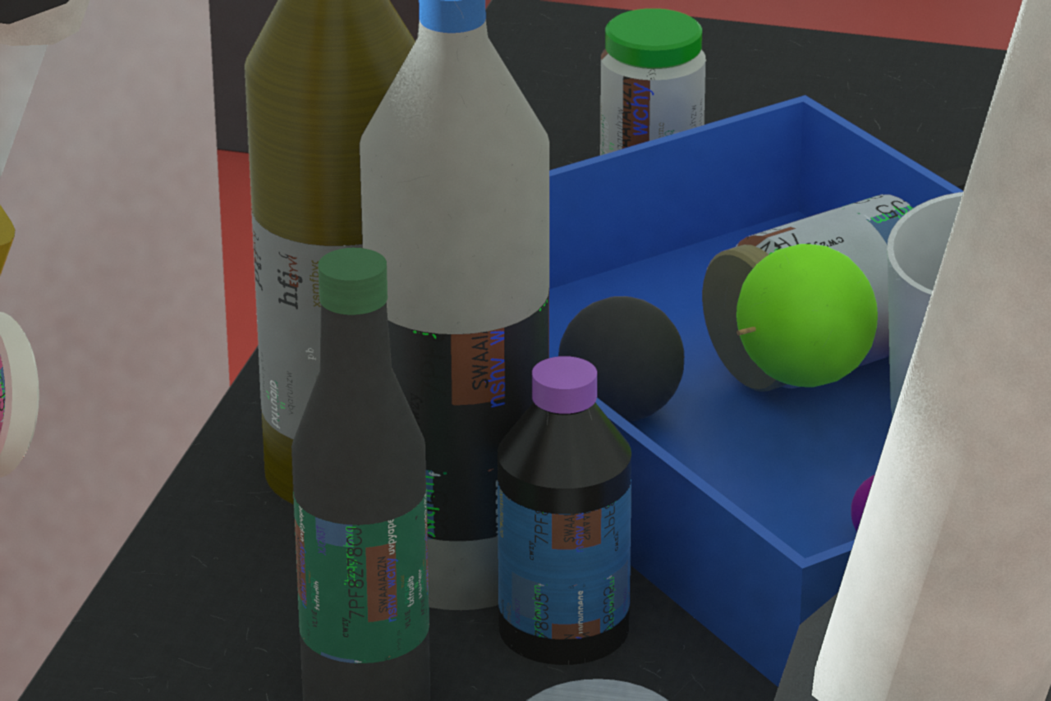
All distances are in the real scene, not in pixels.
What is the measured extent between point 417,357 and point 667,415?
0.255 m

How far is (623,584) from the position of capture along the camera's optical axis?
5.297 feet

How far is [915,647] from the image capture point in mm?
1210

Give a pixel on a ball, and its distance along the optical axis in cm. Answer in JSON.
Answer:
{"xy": [628, 354], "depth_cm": 176.3}

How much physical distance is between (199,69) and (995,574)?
4.181 ft

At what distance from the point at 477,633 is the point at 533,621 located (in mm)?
42

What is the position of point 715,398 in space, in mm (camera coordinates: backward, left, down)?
(-1826, -102, 26)

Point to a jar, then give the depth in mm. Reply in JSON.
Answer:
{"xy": [650, 77], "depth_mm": 1999}

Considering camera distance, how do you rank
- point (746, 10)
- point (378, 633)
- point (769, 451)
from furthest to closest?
point (746, 10) > point (769, 451) > point (378, 633)

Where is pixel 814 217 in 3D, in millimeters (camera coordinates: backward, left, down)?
(-1829, -156, -72)

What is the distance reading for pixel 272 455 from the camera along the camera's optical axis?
174.1 cm

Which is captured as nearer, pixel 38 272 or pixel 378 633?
pixel 378 633

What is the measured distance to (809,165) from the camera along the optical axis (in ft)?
6.531

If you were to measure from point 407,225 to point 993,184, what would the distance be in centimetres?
47.6

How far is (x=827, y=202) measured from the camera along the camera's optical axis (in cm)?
198.5

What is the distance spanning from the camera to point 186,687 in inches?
63.08

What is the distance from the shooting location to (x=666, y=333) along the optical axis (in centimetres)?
177.6

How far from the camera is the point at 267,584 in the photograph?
1.677m
